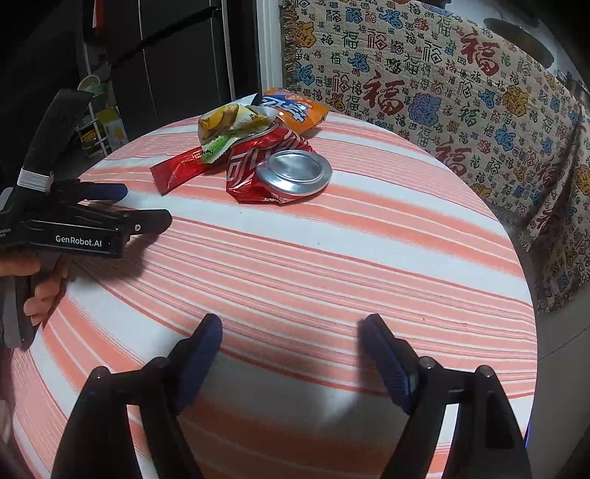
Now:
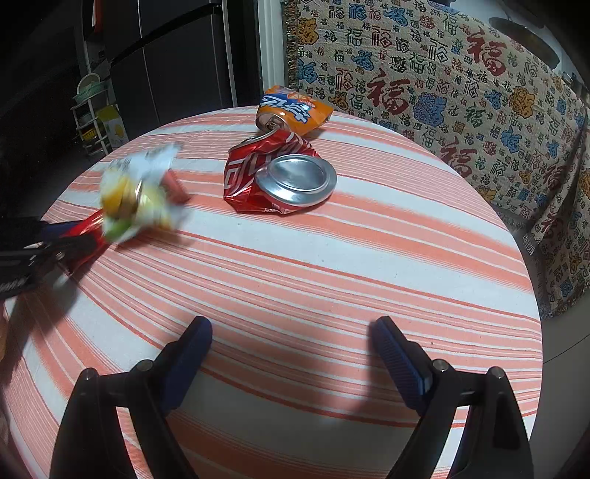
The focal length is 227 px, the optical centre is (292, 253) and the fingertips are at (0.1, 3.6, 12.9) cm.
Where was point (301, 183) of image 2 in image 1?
[298, 174]
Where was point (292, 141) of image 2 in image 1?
[290, 138]
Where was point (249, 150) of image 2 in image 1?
[251, 146]
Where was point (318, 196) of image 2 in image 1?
[314, 186]
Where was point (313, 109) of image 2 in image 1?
[310, 110]
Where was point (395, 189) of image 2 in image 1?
[387, 182]
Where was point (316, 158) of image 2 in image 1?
[312, 154]
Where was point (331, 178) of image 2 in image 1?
[326, 171]
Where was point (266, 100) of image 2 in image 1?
[266, 101]
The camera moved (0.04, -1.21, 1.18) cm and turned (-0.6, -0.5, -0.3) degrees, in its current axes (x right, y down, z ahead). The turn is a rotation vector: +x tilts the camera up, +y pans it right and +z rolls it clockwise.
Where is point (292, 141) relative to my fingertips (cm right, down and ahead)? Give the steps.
In image 1: (290, 138)
Lens distortion: small
Corrected for the turn = (290, 138) rotated by (0.6, 0.5, 0.3) degrees = (293, 135)
Disparity in y = 135 − 141 = -6 px, too small to triangulate
Estimated depth ≈ 17.6 cm
Right of the camera ≈ 0.0 cm
Down from the camera ≈ -9.6 cm
From the fingertips = (right, down, depth) − fingertips = (0.0, -9.6, 17.6) − (0.1, 3.6, 12.9) = (-0.1, -13.2, 4.7) cm
Between the fingers? no
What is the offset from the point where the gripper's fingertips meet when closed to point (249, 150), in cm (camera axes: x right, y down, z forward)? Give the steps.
In image 1: (251, 146)
Lens distortion: small
Corrected for the turn = (251, 146) rotated by (0.6, 0.5, 0.3) degrees = (253, 143)
Disparity in y = 143 − 150 = -7 px, too small to triangulate
Estimated depth ≈ 16.2 cm
Right of the camera ≈ -3.3 cm
Down from the camera ≈ -8.0 cm
From the fingertips = (right, down, depth) − fingertips = (-3.3, -8.0, 16.2) − (0.1, 3.6, 12.9) = (-3.4, -11.6, 3.3) cm
Between the fingers? no
